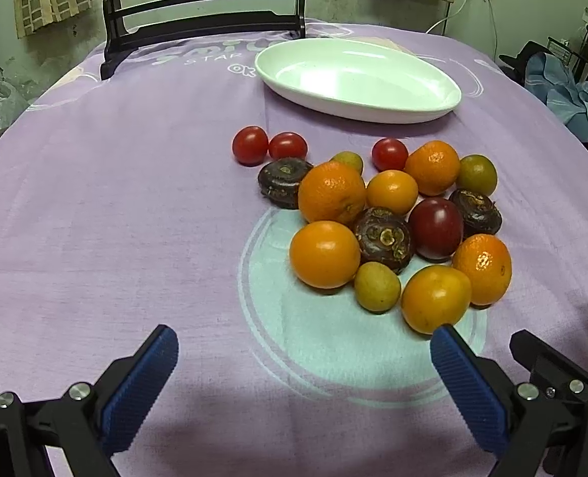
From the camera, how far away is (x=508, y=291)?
6.89 inches

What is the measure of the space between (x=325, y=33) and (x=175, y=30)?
28.0 centimetres

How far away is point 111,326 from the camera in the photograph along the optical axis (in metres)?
0.15

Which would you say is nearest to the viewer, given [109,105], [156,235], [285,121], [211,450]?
[211,450]

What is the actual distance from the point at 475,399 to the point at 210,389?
119mm

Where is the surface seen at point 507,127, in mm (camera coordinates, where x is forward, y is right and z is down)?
(314, 277, -146)

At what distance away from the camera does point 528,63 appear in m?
0.76

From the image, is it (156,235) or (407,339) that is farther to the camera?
(156,235)

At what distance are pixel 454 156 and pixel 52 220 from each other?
327 mm

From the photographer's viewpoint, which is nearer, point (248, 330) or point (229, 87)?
point (248, 330)

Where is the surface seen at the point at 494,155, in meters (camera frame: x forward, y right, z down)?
(0.277, 0.217, -0.091)

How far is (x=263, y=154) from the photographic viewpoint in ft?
0.79

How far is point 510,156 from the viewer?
27.7cm

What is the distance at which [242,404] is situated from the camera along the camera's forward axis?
0.435ft

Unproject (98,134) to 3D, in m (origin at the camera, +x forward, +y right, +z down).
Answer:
(0.273, -0.213, -0.112)

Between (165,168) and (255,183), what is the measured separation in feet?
0.27

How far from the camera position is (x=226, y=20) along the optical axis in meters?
0.43

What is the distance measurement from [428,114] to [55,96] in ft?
1.68

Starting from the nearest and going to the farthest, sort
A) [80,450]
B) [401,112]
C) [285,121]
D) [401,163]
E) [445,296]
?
1. [80,450]
2. [445,296]
3. [401,163]
4. [401,112]
5. [285,121]

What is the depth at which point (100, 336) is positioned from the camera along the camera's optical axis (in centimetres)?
14.8

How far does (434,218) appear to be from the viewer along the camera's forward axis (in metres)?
0.18

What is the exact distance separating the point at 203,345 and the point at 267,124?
21.4 centimetres

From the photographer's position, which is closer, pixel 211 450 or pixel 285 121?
pixel 211 450
